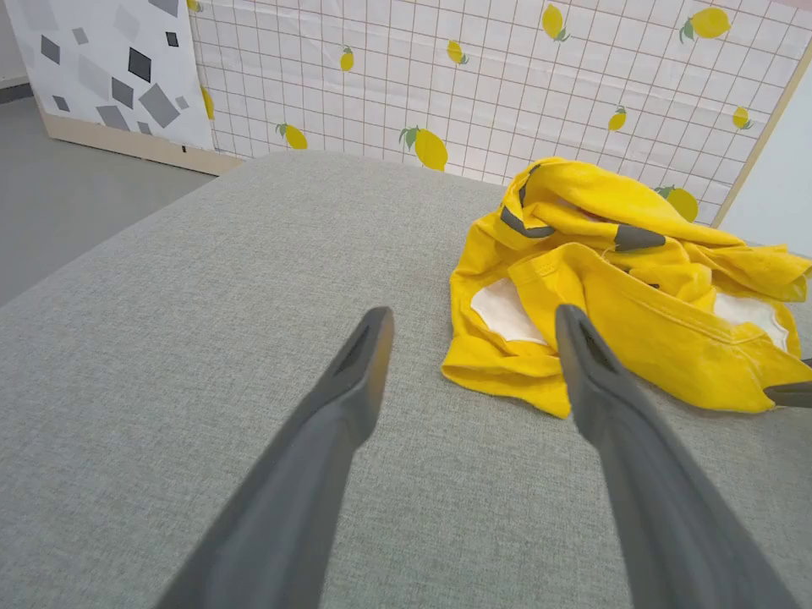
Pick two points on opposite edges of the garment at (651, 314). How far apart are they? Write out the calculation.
Physical size ≈ 20.8 cm
Endpoints: (461, 254), (802, 362)
Apparent size = √((802 − 461)² + (362 − 254)²) = 358 px
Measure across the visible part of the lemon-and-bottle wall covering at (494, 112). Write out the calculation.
Physical size ≈ 122.3 cm
Endpoints: (212, 112), (771, 112)
Apparent size = 771 − 212 = 559 px
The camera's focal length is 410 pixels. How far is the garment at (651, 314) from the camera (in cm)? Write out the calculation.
Depth = focal length × physical size / apparent size = 410 × 20.8 / 358 = 23.8 cm
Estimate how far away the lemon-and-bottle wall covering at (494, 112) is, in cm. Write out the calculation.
Depth = focal length × physical size / apparent size = 410 × 122.3 / 559 = 89.7 cm
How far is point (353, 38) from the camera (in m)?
0.840
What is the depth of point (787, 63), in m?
0.733
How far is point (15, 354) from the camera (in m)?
0.208
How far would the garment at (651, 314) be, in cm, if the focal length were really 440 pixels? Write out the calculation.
Depth = focal length × physical size / apparent size = 440 × 20.8 / 358 = 25.6 cm
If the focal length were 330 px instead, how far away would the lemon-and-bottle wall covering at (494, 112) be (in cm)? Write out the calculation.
Depth = focal length × physical size / apparent size = 330 × 122.3 / 559 = 72.2 cm
